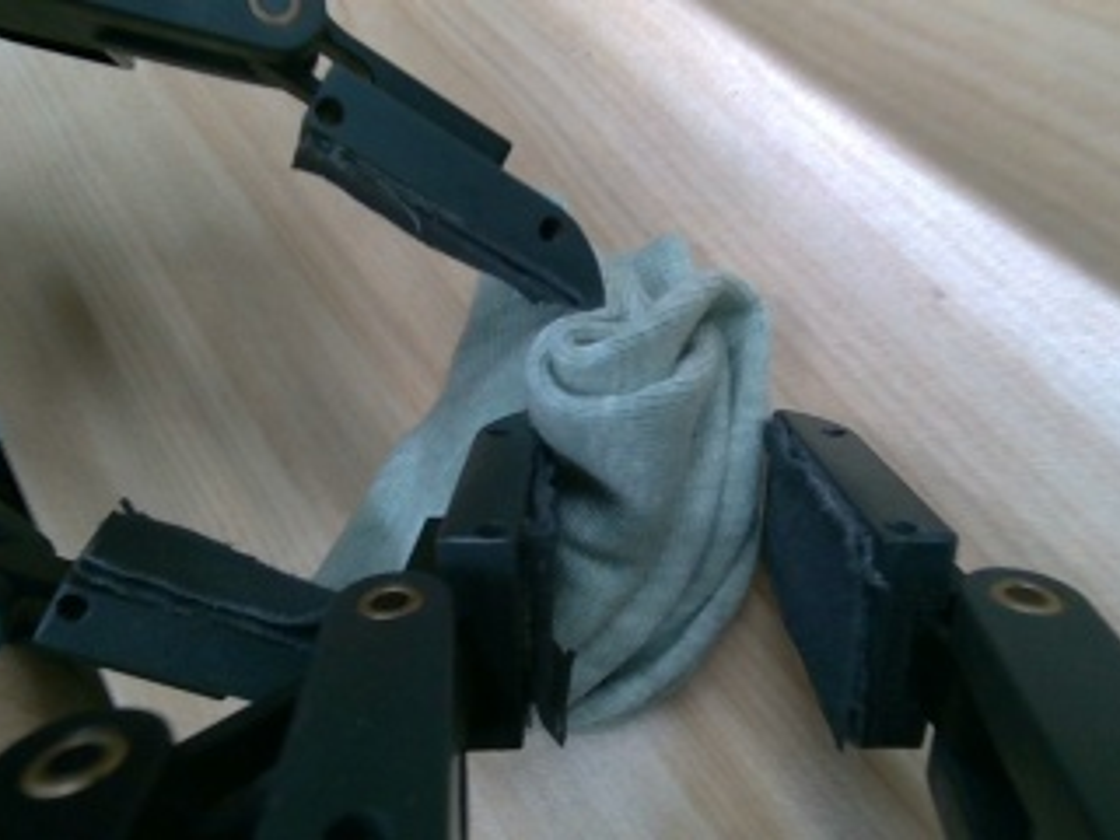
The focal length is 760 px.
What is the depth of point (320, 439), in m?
0.15
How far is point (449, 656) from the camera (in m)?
0.06
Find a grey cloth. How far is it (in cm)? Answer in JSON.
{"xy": [603, 358], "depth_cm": 7.9}
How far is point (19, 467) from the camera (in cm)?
17.2
